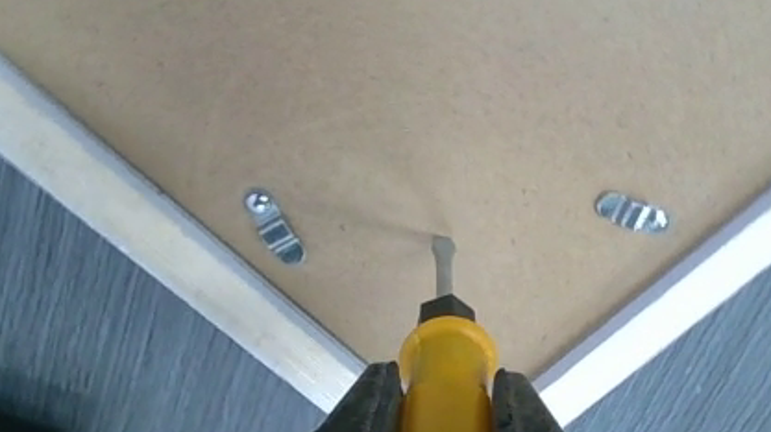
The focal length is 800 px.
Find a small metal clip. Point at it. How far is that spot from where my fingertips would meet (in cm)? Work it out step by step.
Where the fingertips would meet: pixel (441, 383), depth ≈ 14.9 cm
Small metal clip: pixel (272, 226), depth ≈ 21.6 cm
Forward = object depth - fingertip depth = 21.6 - 14.9 = 6.7 cm
Right of the fingertips ≈ -4.6 cm
Down from the fingertips ≈ -3.4 cm
Distance = √(forward² + right² + down²) = √(6.7² + (-4.6)² + (-3.4)²) = 8.8 cm
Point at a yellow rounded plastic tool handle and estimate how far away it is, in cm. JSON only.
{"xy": [446, 384], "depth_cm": 12.5}
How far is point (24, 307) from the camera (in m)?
0.226
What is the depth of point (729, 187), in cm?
22.3
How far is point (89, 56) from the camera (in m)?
0.191
